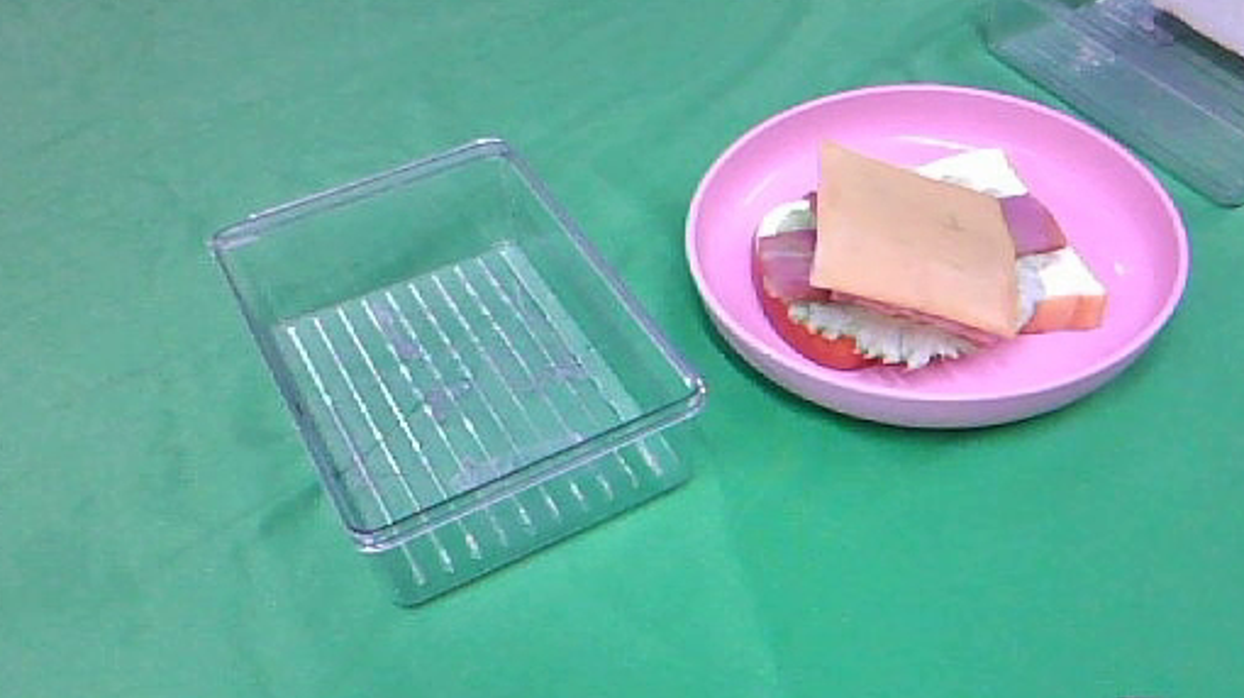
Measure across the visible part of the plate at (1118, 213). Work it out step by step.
Physical size ≈ 20.7 cm
Edges: (689, 255), (1186, 255)
Size in pixels = 1186 - 689 = 497 px
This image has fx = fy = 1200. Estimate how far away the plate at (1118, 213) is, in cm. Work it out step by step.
Distance from the camera = focal length × physical size / size in pixels = 1200 × 20.7 / 497 = 50.0 cm
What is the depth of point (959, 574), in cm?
43.4
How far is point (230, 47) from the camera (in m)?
0.684
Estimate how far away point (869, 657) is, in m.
0.412
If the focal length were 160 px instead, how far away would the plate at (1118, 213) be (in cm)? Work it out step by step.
Distance from the camera = focal length × physical size / size in pixels = 160 × 20.7 / 497 = 6.7 cm
